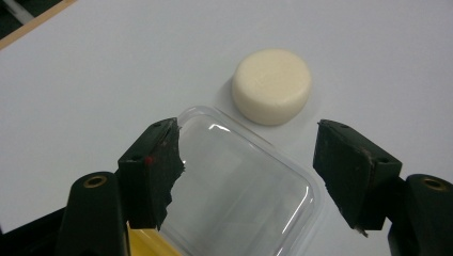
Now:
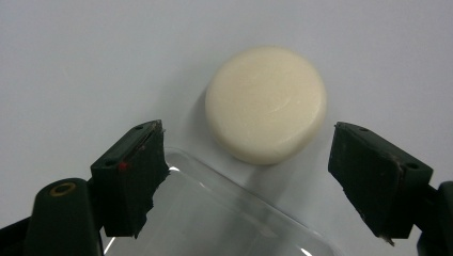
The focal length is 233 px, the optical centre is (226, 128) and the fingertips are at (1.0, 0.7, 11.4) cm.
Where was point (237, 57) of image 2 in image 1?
[255, 53]
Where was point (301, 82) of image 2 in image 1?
[296, 69]
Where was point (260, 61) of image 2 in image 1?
[269, 57]
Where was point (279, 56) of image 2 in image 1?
[282, 54]
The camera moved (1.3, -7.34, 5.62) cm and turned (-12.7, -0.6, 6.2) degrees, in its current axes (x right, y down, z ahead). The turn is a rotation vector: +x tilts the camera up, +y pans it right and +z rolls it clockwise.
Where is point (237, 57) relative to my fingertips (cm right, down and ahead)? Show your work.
Match in image 1: (255, 53)
Lens distortion: small
Without the rotation = (255, 53) rotated by (12.7, 0.6, -6.2) degrees = (249, -13)
Parallax in y = -13 − 57 = -70 px
Pixels from centre = -13 − 128 = -141 px
Depth = (focal length × move down − pixels from centre × move ahead) ÷ parallax = (233 × (-7.34) − (-141) × 5.62) ÷ (-70) = (-1710.22 − (-792.42)) ÷ (-70) = -917.8 ÷ (-70) = 13.1 cm
Right of the camera = (x − centre x) × depth ÷ focal length = (237 − 226) × 13.1 ÷ 233 = 0.6 cm
Down from the camera = (y − centre y) × depth ÷ focal length = (57 − 128) × 13.1 ÷ 233 = -4.0 cm
From the fingertips = (right, down, depth) − fingertips = (0.6, -4.0, 13.1) − (1.0, 0.7, 11.4) = (-0.4, -4.7, 1.7) cm
Is that point where the fingertips would close? no
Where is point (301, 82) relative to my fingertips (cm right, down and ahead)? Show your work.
Match in image 1: (296, 69)
Lens distortion: small
Without the rotation = (296, 69) rotated by (12.7, 0.6, -6.2) degrees = (295, 1)
Parallax in y = 1 − 82 = -81 px
Pixels from centre = 1 − 128 = -127 px
Depth = (focal length × move down − pixels from centre × move ahead) ÷ parallax = (233 × (-7.34) − (-127) × 5.62) ÷ (-81) = (-1710.22 − (-713.74)) ÷ (-81) = -996.48 ÷ (-81) = 12.3 cm
Right of the camera = (x − centre x) × depth ÷ focal length = (301 − 226) × 12.3 ÷ 233 = 4.0 cm
Down from the camera = (y − centre y) × depth ÷ focal length = (82 − 128) × 12.3 ÷ 233 = -2.4 cm
From the fingertips = (right, down, depth) − fingertips = (4.0, -2.4, 12.3) − (1.0, 0.7, 11.4) = (3.0, -3.1, 0.9) cm
Is that point where the fingertips would close? no
